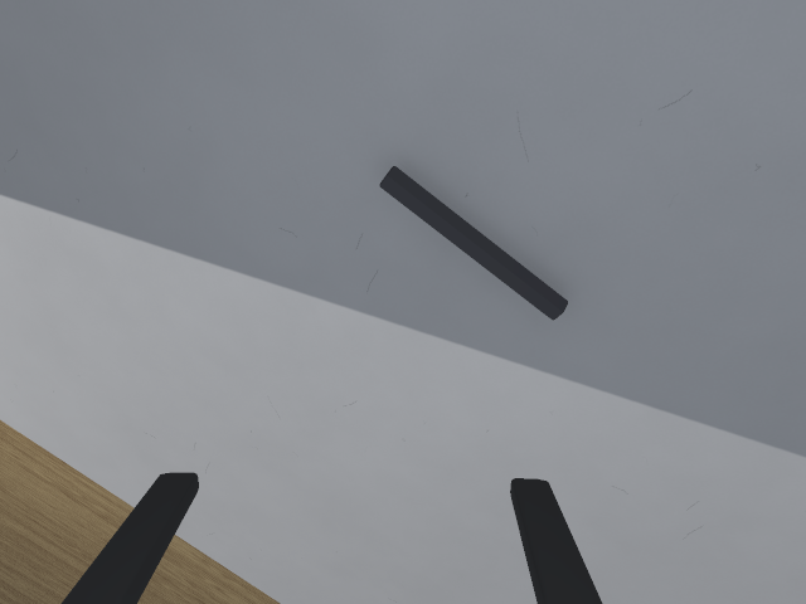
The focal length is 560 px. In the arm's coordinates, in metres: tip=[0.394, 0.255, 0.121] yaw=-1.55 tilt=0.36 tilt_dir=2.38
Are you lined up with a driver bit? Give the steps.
Driver bit: at (472, 243)
Spot straight below the gripper: (457, 242)
Error right in the picture: about 0.006 m
Error up in the picture: about 0.005 m
Picture right, in the arm's axes = (cos(yaw), sin(yaw)) = (cos(-1.55), sin(-1.55)) = (0.021, -1.000)
Picture up, in the arm's axes = (-sin(yaw), cos(yaw)) = (1.000, 0.021)
Move = error right * picture right + error up * picture up = 0.006 * (0.021, -1.000) + 0.005 * (1.000, 0.021) = (0.005, -0.006) m
Target = tip + move = (0.394, 0.255) + (0.005, -0.006) = (0.399, 0.249) m
Distance to move = sqrt(0.005^2 + (-0.006)^2) = 0.008 m
Lined up (within 0.02 m)? 0.008 < 0.02, so yes
